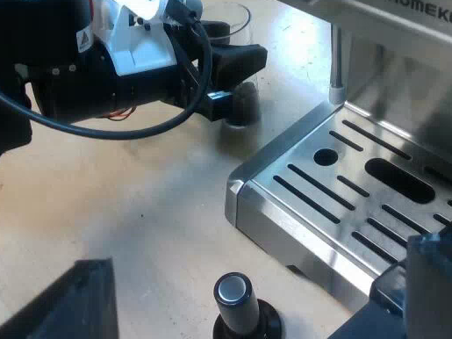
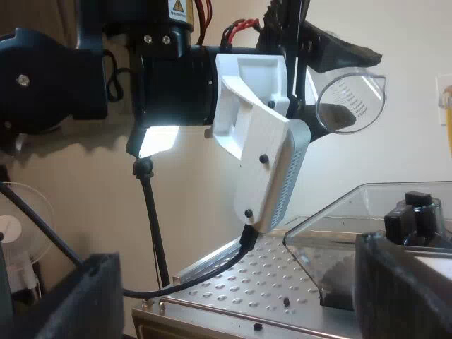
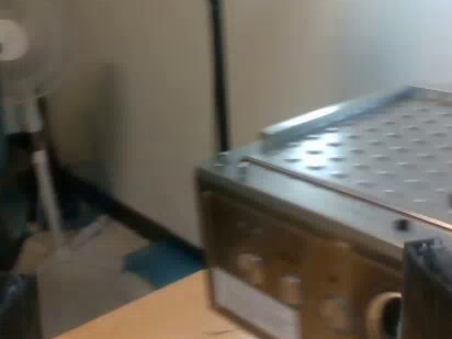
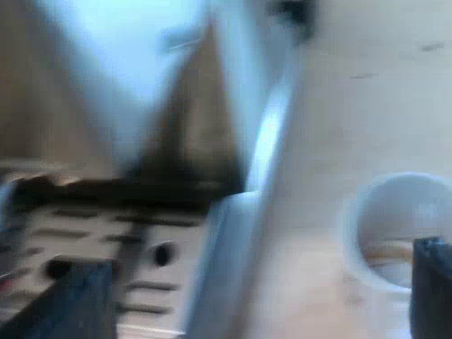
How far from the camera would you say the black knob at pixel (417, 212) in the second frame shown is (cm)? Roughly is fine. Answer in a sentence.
The estimated depth of the black knob at pixel (417, 212) in the second frame shown from the camera is 34cm.
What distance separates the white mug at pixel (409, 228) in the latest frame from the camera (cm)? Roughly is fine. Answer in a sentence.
The range from the camera to the white mug at pixel (409, 228) in the latest frame is 39cm.
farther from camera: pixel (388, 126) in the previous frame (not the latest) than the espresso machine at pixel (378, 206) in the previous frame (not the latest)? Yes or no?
Yes.
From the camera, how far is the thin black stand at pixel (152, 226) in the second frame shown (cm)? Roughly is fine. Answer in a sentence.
The thin black stand at pixel (152, 226) in the second frame shown appears at a camera distance of 138cm.
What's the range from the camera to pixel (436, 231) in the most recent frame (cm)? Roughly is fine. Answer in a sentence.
The z-distance from the camera to pixel (436, 231) in the most recent frame is 37cm.
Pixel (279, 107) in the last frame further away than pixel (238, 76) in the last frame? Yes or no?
Yes.
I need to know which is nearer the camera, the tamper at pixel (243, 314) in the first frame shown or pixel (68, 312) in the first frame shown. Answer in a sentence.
The nearer to the camera, of the tamper at pixel (243, 314) in the first frame shown and pixel (68, 312) in the first frame shown, is pixel (68, 312) in the first frame shown.
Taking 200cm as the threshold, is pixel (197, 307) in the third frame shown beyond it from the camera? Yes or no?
No.
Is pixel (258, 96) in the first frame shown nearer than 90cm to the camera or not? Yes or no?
Yes.
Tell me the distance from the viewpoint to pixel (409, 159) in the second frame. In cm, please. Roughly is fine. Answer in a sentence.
Pixel (409, 159) in the second frame is at a depth of 110cm.
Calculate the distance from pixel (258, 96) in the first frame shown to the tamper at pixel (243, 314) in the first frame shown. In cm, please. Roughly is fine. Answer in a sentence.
The distance from pixel (258, 96) in the first frame shown to the tamper at pixel (243, 314) in the first frame shown is 25cm.
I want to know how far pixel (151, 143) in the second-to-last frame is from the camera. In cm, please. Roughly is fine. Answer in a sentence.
Pixel (151, 143) in the second-to-last frame sits 239cm from the camera.
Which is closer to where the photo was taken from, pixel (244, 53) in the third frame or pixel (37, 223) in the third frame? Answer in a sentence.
Checking pixel (244, 53) in the third frame against pixel (37, 223) in the third frame, the one with less depth is pixel (244, 53) in the third frame.
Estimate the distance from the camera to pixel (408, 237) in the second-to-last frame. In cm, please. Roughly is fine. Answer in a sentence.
Pixel (408, 237) in the second-to-last frame lies at roughly 29cm from the camera.
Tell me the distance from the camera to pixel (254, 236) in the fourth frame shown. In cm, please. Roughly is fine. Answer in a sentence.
The range from the camera to pixel (254, 236) in the fourth frame shown is 41cm.
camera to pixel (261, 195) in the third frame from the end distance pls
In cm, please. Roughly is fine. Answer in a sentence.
The distance from the camera to pixel (261, 195) in the third frame from the end comes out to 28cm.
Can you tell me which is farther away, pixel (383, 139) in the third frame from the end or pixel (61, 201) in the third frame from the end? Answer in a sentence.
As for pixel (383, 139) in the third frame from the end and pixel (61, 201) in the third frame from the end, the farther away is pixel (61, 201) in the third frame from the end.
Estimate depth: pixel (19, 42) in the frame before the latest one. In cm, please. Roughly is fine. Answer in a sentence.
The z-distance from the camera to pixel (19, 42) in the frame before the latest one is 215cm.
